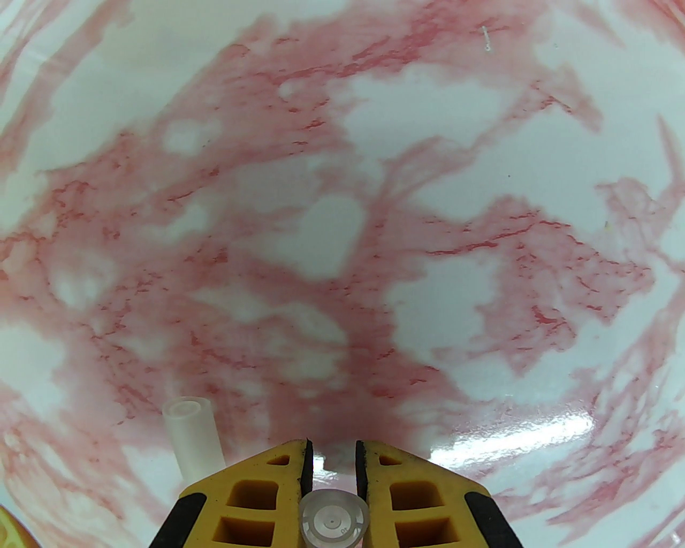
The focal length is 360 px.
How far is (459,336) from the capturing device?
90mm

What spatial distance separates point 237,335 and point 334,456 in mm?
46

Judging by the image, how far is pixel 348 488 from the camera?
9.9 cm

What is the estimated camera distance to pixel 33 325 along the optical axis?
106mm

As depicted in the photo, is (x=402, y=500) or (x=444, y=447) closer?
(x=402, y=500)

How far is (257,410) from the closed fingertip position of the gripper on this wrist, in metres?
0.019

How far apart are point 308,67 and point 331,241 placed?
0.048m

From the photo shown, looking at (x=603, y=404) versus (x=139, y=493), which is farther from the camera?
(x=139, y=493)

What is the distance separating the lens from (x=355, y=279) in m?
0.091

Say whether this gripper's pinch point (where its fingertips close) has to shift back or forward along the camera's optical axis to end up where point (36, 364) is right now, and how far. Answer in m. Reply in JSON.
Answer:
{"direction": "forward", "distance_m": 0.017}

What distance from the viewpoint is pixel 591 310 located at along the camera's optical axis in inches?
3.32

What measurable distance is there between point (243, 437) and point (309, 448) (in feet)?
0.090

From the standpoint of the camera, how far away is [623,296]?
82 millimetres

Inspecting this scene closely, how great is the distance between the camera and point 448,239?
0.087 metres

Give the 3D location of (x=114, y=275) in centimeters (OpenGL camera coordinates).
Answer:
(-6.8, 0.0, -9.8)

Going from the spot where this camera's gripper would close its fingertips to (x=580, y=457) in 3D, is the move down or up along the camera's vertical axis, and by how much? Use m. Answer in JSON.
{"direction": "down", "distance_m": 0.018}

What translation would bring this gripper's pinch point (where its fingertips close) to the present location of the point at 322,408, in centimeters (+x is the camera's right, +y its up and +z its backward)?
(0.2, 0.9, -0.4)

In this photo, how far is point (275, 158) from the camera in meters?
0.089

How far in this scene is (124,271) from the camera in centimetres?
9.8

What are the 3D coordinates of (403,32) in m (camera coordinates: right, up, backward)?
(0.019, 0.066, -0.080)

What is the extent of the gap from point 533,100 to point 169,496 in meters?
0.181

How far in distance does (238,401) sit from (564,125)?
123mm

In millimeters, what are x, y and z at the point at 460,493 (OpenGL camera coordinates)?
(26, -44, -60)

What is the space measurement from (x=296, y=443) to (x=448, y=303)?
0.052 meters
